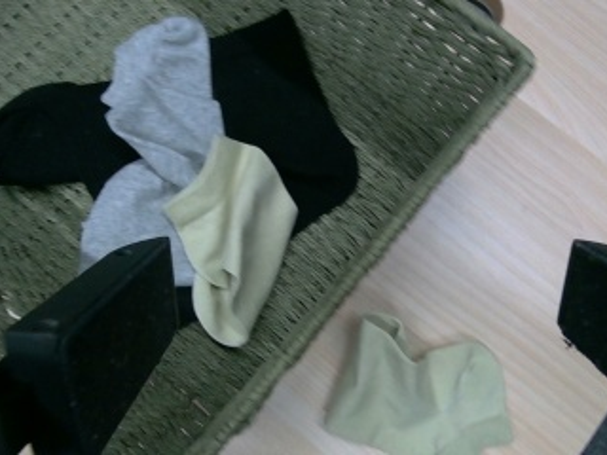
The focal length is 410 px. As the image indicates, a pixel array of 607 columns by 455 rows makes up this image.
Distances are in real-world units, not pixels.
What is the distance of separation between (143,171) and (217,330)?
0.370 ft

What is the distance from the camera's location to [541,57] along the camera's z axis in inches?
11.92

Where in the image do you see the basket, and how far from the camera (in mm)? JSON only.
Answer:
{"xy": [329, 249], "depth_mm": 286}

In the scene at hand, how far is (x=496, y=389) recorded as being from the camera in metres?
0.270

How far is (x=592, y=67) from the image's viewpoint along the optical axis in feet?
0.983

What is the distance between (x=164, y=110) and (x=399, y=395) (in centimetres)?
24.7

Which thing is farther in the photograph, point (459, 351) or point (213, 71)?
point (213, 71)

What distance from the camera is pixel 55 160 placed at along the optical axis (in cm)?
29.3

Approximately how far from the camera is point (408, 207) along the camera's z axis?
17.3 cm

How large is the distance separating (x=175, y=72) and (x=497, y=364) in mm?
302

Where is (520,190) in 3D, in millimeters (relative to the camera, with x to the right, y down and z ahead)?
(158, -27, 290)

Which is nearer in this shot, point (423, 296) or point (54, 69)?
point (423, 296)

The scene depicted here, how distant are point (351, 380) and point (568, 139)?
235 millimetres

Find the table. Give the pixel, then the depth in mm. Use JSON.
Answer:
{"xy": [494, 226], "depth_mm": 287}

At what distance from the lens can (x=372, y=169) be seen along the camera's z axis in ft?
0.960

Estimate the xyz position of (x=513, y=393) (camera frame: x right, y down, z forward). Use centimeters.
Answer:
(14.3, 11.3, 27.0)

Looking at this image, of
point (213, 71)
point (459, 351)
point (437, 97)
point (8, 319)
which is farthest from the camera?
point (213, 71)

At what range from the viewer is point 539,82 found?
0.984 feet

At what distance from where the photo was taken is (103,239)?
0.266 m
